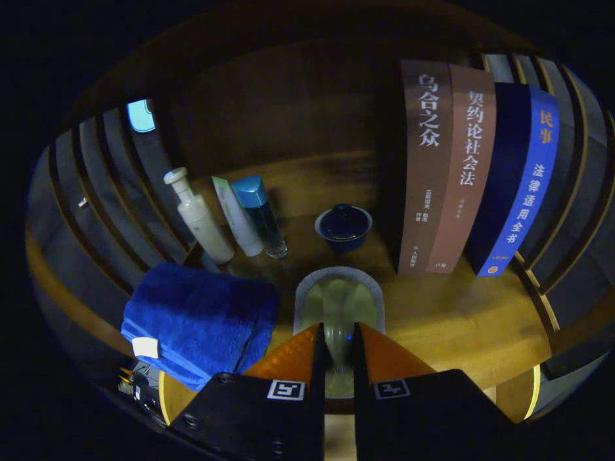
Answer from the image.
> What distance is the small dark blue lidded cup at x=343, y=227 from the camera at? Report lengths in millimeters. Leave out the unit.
266
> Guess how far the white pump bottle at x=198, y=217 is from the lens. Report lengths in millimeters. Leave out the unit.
283
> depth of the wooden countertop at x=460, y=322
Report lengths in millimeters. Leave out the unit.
167
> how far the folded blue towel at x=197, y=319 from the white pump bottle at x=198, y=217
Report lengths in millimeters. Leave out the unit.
165
